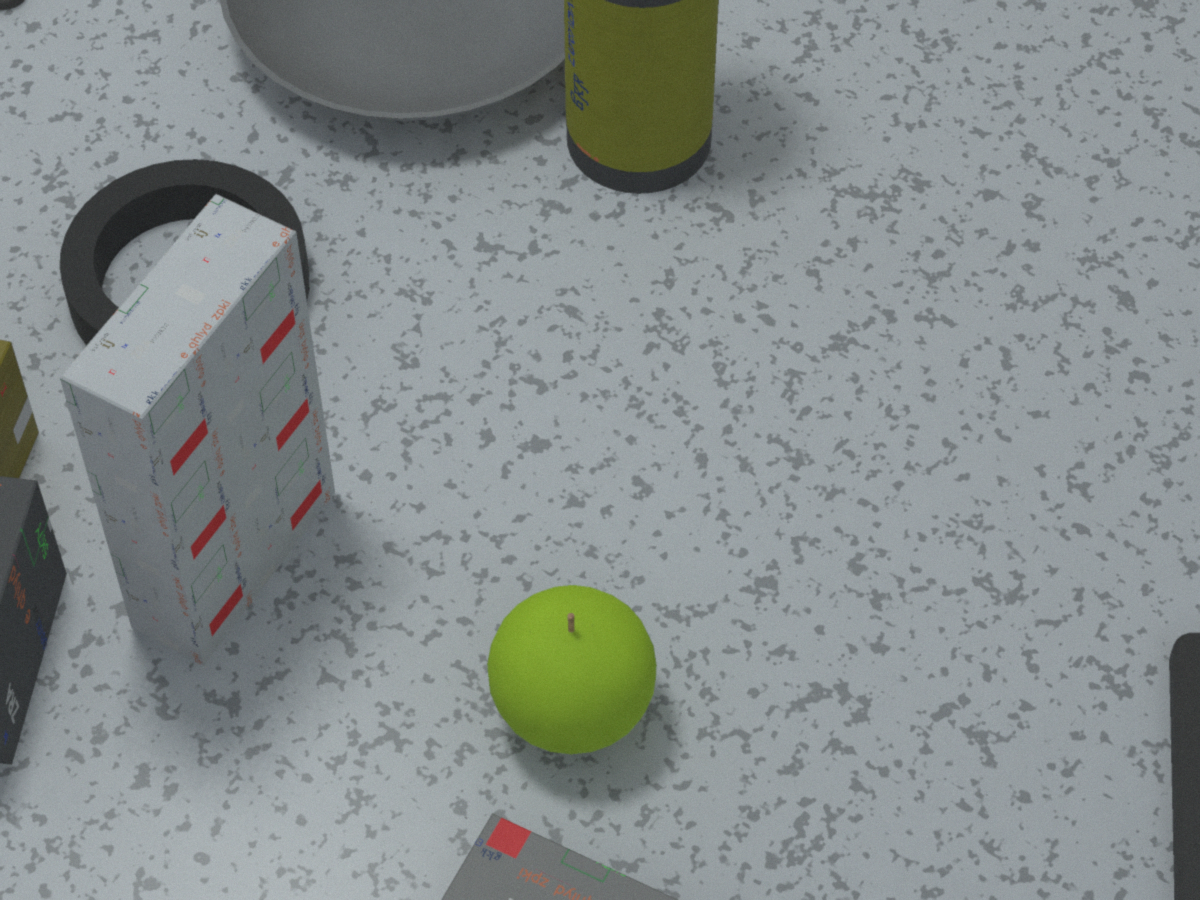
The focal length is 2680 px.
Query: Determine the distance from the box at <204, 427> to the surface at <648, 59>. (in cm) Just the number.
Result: 27
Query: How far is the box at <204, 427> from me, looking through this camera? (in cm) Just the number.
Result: 96
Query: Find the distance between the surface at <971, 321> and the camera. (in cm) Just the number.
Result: 115
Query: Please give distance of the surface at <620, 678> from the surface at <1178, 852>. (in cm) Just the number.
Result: 22
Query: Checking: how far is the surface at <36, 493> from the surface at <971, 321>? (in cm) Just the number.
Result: 40
